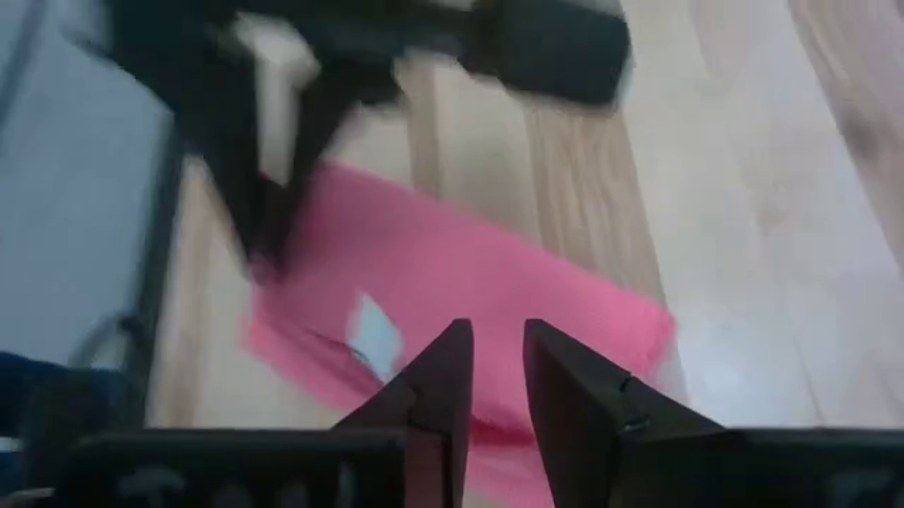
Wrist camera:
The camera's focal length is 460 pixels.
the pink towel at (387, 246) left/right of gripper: left
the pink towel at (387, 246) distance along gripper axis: 9.7 centimetres
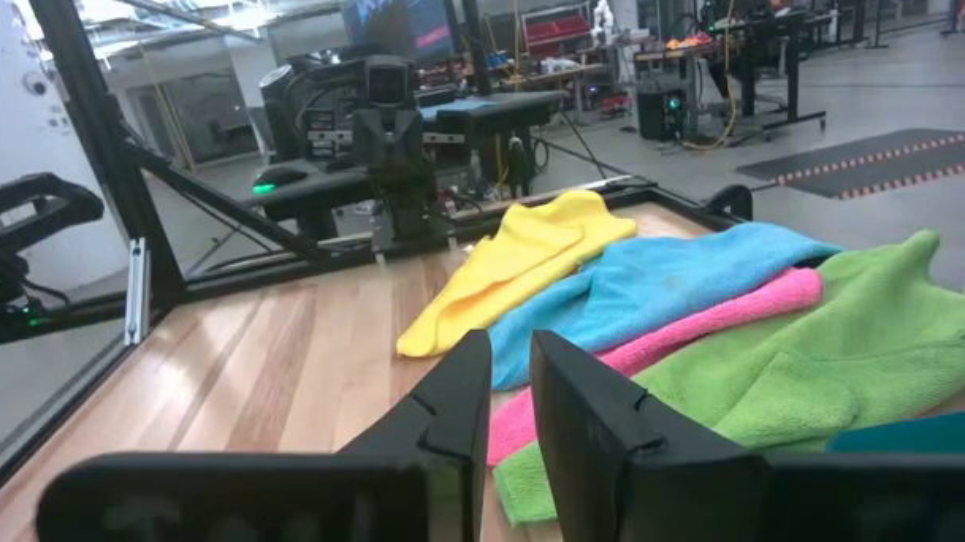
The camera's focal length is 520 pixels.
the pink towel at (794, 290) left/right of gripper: right
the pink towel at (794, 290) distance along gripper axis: 27.0 centimetres
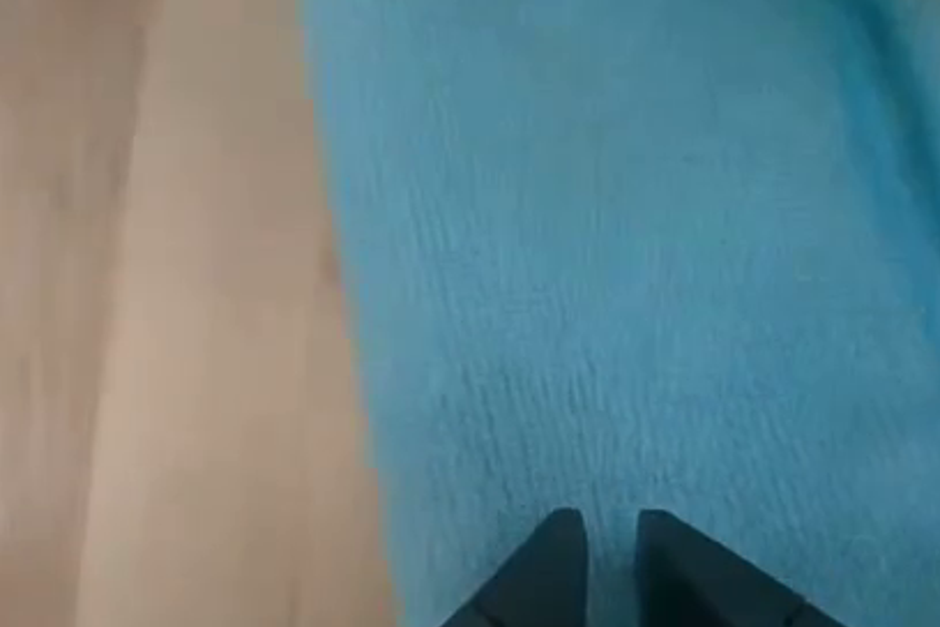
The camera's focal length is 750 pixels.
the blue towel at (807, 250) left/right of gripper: right
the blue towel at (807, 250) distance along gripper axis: 4.7 centimetres
